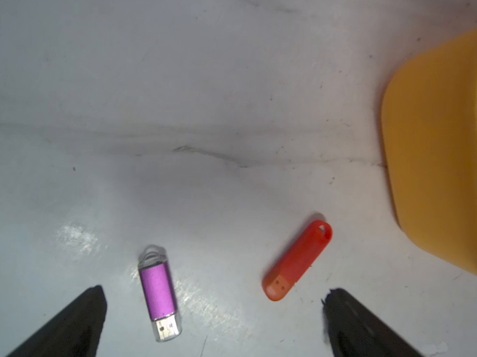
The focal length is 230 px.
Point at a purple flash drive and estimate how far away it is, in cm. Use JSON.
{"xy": [154, 267], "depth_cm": 13.9}
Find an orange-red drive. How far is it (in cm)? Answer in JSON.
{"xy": [297, 260], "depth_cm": 15.8}
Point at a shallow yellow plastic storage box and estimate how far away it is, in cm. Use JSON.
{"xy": [467, 100], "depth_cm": 10.8}
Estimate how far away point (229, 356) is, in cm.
15.9
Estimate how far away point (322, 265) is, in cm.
17.1
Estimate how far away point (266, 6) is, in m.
0.147
